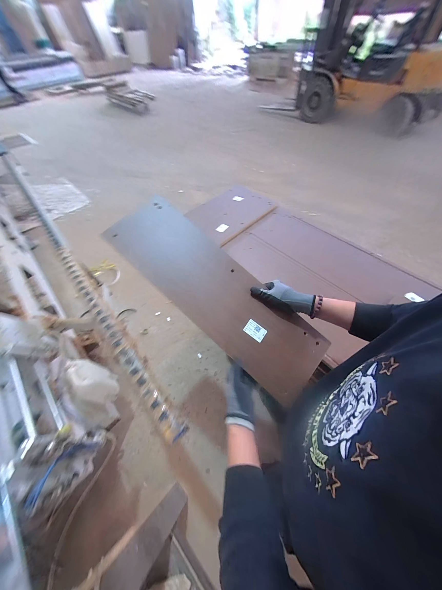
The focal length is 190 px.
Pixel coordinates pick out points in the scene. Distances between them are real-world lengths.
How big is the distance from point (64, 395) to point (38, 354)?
0.771 ft

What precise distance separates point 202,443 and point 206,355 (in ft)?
1.801

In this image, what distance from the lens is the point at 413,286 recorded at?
0.799 metres

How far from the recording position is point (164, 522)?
797 millimetres

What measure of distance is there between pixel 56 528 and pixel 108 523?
0.252 metres

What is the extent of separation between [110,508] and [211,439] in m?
0.676

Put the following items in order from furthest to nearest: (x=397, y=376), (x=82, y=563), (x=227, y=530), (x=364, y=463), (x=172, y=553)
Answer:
(x=82, y=563) > (x=172, y=553) > (x=227, y=530) > (x=397, y=376) > (x=364, y=463)

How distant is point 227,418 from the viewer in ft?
1.330

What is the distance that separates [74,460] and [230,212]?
132.9 centimetres

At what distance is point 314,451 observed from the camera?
0.279 metres

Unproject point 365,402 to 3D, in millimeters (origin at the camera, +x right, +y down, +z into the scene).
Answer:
(188, 139, 242)

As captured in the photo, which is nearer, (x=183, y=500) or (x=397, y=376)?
(x=397, y=376)

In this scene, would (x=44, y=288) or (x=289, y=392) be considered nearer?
(x=289, y=392)

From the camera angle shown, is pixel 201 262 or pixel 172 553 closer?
pixel 201 262

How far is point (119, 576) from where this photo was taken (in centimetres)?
50.1

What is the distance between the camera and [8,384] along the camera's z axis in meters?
0.625

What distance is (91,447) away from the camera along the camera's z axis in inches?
26.79

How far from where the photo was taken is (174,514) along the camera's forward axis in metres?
0.873

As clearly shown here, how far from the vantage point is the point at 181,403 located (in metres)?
1.314

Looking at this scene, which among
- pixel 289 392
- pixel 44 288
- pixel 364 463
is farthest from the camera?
pixel 44 288

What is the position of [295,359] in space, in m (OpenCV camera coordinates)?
(0.208, 0.178, 0.519)

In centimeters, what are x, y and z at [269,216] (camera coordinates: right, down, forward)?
(29.0, -47.2, 112.3)

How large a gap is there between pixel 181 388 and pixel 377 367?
4.440 feet
